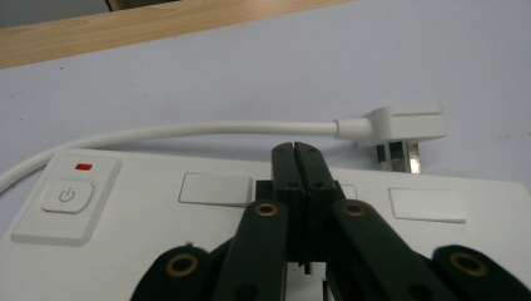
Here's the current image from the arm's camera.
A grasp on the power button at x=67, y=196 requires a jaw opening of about 1.9cm.
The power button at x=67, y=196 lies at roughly 10.7cm from the camera.
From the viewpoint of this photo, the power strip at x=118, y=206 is 10.8cm away.
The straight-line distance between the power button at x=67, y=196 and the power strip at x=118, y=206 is 2.0cm.
